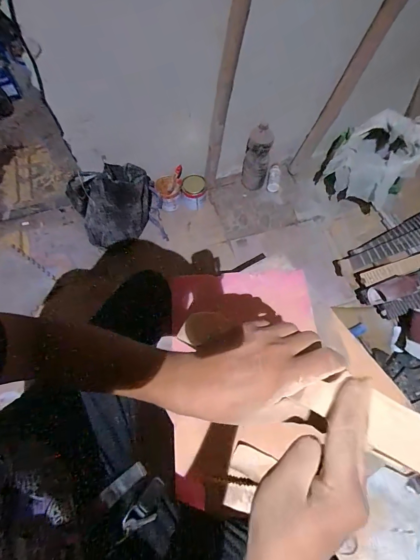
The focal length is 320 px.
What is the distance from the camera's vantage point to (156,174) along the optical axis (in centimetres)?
129.5

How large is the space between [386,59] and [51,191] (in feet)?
4.657

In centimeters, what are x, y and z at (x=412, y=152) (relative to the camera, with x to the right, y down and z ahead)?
(71.3, -44.9, 112.1)

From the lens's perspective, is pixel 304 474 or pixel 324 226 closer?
pixel 304 474

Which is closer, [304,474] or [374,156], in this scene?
[304,474]

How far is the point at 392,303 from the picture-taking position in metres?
1.130

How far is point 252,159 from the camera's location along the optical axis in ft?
4.125

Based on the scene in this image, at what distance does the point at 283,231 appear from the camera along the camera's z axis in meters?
1.333

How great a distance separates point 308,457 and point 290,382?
0.056 m

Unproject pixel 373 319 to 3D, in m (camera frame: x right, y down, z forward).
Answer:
(0.596, 0.143, 1.154)

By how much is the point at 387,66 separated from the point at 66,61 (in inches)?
44.82

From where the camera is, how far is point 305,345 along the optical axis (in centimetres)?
29.1

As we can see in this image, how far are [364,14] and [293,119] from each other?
1.292 ft

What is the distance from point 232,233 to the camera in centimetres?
131.6

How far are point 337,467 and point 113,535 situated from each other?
367mm

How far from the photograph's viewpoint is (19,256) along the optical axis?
1240 mm

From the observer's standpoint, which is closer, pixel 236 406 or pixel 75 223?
pixel 236 406

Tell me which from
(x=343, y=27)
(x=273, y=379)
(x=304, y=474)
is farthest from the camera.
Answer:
(x=343, y=27)

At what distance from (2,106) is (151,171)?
1.011m

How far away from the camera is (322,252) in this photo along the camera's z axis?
1.310 meters

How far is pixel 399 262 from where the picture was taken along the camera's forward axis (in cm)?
118.9

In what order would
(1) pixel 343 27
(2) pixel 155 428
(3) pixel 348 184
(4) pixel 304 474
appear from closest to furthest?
(4) pixel 304 474 → (2) pixel 155 428 → (1) pixel 343 27 → (3) pixel 348 184

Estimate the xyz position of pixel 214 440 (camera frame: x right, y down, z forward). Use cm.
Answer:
(0.8, 32.7, 64.6)
